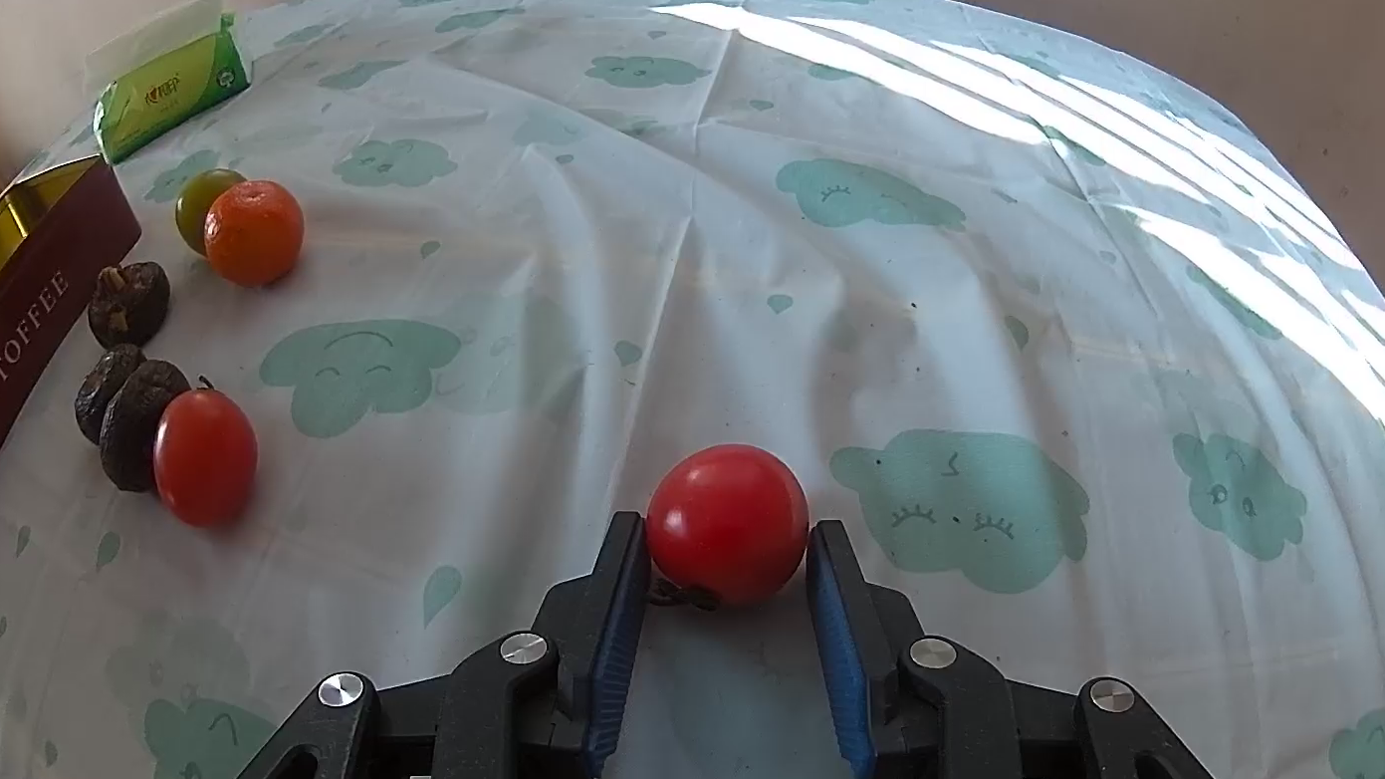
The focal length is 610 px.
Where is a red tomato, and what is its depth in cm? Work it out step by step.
Location: (730, 521)
Opposite edges: (655, 492), (803, 550)
Size in pixels = √((803 - 655)² + (550 - 492)²) = 159 px
Physical size ≈ 2.9 cm
Distance = focal length · physical size / size in pixels = 610 · 2.9 / 159 = 11.1 cm
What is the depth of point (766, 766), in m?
0.099
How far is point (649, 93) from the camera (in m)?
0.269
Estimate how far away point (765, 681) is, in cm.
11.0
